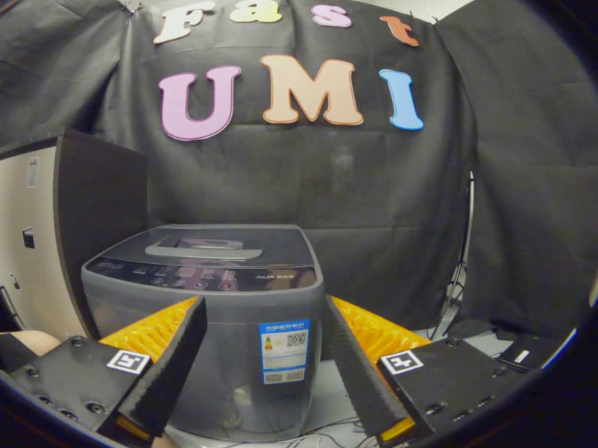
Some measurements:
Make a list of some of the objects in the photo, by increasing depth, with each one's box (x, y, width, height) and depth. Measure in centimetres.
1. gray washing machine: [82, 225, 243, 216], 27.1 cm
2. colorful letter: [261, 54, 102, 71], 71.0 cm
3. colorful letter: [380, 69, 44, 61], 73.7 cm
4. colorful letter: [159, 66, 82, 75], 74.4 cm

